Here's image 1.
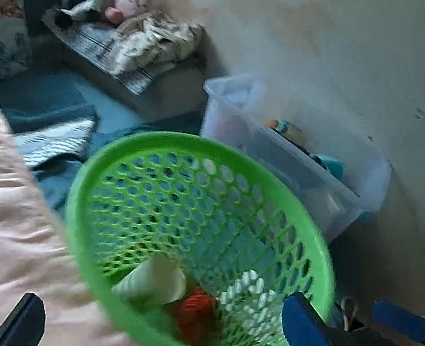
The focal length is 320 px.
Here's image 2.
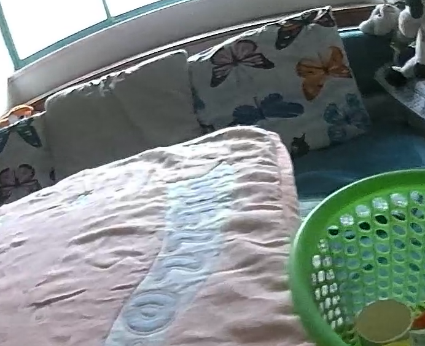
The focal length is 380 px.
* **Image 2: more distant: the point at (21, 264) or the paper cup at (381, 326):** the point at (21, 264)
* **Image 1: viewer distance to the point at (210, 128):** 72.2 cm
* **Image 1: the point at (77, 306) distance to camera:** 18.9 cm
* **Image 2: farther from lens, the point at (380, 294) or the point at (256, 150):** the point at (256, 150)
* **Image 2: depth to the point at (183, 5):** 193.7 cm
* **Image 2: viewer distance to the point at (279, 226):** 37.5 cm
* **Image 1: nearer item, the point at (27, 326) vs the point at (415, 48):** the point at (27, 326)
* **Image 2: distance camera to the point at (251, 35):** 126.1 cm
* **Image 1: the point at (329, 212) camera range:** 61.4 cm
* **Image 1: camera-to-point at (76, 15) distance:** 101.9 cm
